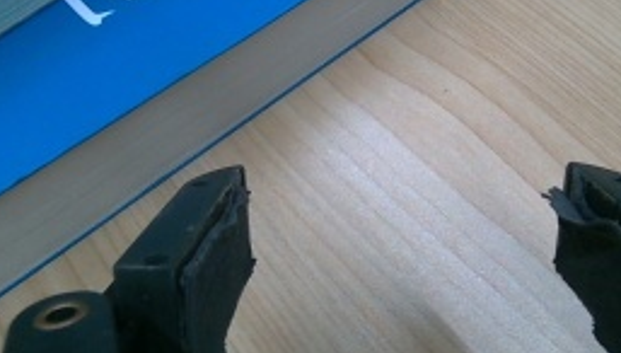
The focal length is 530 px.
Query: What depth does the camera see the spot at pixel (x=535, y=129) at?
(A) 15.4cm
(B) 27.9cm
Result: A
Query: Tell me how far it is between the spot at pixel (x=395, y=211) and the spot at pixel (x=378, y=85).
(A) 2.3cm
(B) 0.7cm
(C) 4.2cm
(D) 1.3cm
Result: C
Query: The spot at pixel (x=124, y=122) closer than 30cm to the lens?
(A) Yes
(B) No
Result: A
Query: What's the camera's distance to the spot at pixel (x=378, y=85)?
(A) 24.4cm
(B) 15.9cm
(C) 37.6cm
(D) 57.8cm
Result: B
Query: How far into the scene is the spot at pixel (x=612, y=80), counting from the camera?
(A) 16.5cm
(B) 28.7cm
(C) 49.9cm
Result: A
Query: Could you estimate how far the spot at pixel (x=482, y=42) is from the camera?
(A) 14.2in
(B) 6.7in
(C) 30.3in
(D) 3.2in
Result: B
